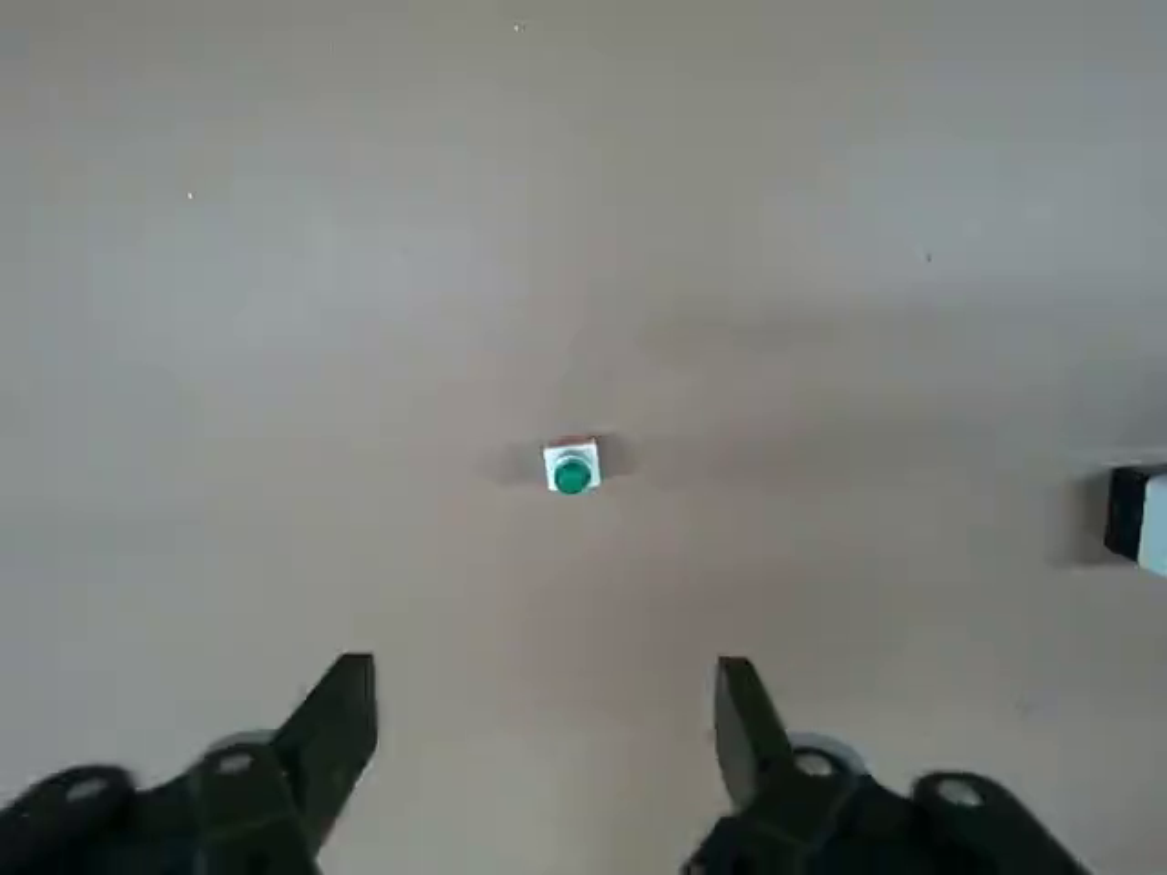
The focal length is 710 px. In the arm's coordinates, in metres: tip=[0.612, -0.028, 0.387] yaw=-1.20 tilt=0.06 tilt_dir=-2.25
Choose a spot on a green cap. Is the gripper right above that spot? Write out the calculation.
Green cap: pixel (569, 473)
Going straight down, the gripper lands at: (568, 423)
Error right in the picture ≈ 0.002 m
Error up in the picture ≈ -0.023 m
Picture right, in the arm's axes = (cos(yaw), sin(yaw)) = (cos(-1.20), sin(-1.20)) = (0.362, -0.932)
Picture up, in the arm's axes = (-sin(yaw), cos(yaw)) = (0.932, 0.362)
Move = error right × picture right + error up × picture up = 0.002 × (0.362, -0.932) + (-0.023) × (0.932, 0.362) = (-0.021, -0.010) m
Target = tip + move = (0.612, -0.028) + (-0.021, -0.010) = (0.591, -0.038) m
Length of the move = √((-0.021)² + (-0.010)²) = 0.023 m
Lined up (within 0.02 m)? 0.023 ≥ 0.02, so no
